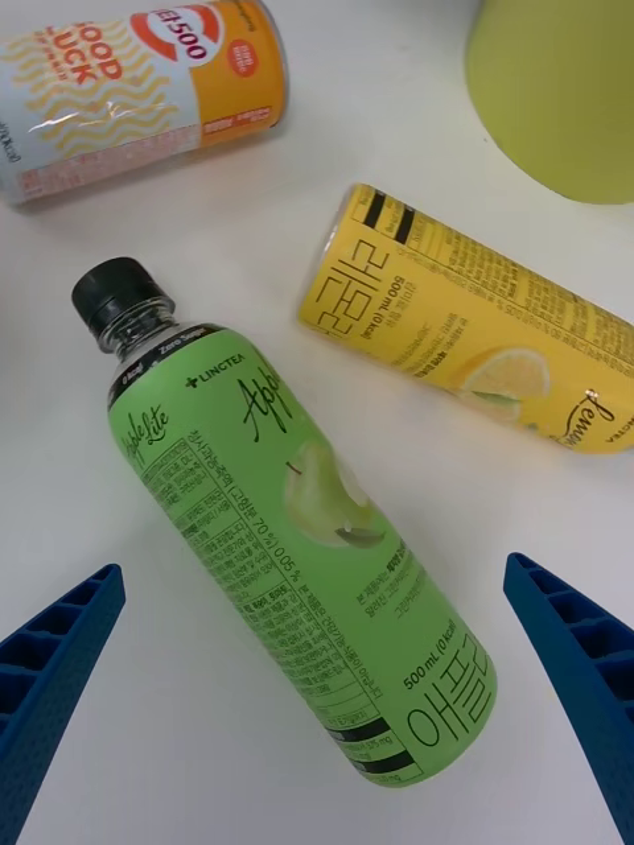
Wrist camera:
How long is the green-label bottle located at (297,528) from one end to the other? Around 205 mm.
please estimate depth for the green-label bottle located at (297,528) Around 164 mm.
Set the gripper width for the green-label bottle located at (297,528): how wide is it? Around 59 mm.
